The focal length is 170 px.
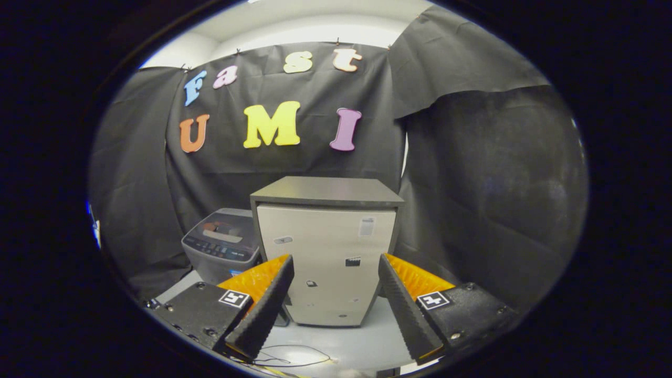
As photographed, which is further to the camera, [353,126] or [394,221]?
[353,126]

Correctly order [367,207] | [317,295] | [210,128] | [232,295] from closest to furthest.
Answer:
[232,295] < [367,207] < [317,295] < [210,128]

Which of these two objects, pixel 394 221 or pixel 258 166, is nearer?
pixel 394 221

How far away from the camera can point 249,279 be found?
9.1 cm

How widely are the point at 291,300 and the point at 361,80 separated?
1375 millimetres

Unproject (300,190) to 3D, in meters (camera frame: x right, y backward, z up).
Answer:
(-0.111, -0.457, 0.002)

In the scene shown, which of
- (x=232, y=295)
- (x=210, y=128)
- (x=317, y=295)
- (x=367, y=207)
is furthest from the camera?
(x=210, y=128)

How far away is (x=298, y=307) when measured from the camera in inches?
19.89

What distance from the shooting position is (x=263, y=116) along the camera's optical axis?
0.852m

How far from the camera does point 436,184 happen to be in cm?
68.4

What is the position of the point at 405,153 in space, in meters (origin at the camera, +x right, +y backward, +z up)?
(0.389, -0.950, 0.263)

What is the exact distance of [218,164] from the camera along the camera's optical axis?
90.2 centimetres

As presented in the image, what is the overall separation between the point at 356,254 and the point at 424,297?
1.292ft

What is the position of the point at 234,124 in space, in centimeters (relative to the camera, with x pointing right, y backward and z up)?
(-67.7, -84.0, 48.9)

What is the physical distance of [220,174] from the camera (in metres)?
0.921

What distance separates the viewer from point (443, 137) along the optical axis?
23.02 inches

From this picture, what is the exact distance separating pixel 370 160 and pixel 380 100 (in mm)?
458

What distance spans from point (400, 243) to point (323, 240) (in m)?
0.690

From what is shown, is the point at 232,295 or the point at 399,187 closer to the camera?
the point at 232,295

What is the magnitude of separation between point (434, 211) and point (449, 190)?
15.2cm

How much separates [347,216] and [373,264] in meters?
0.207

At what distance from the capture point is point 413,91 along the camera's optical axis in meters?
0.612

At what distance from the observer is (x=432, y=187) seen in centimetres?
70.9
